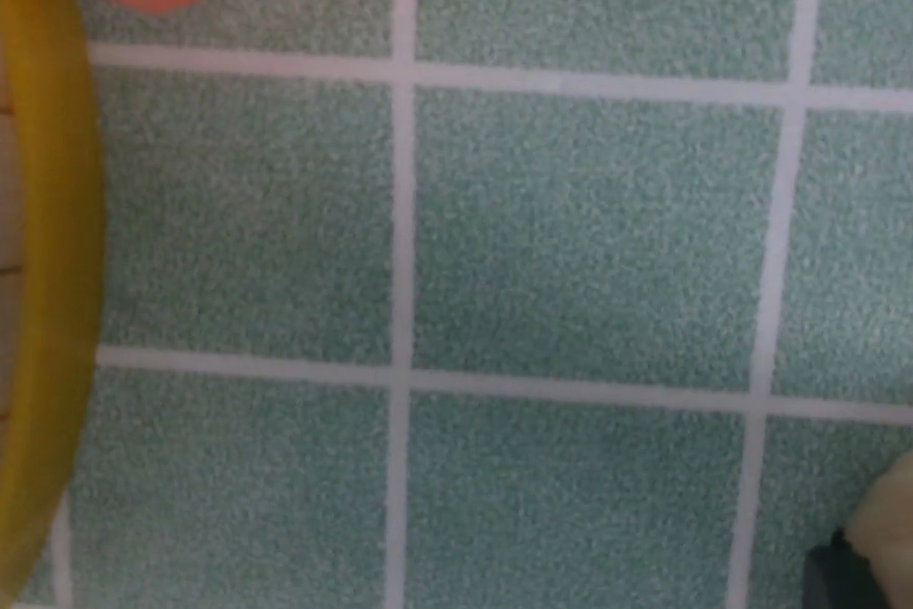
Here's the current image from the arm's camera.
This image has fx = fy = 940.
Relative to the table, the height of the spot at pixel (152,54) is 0.0 cm.
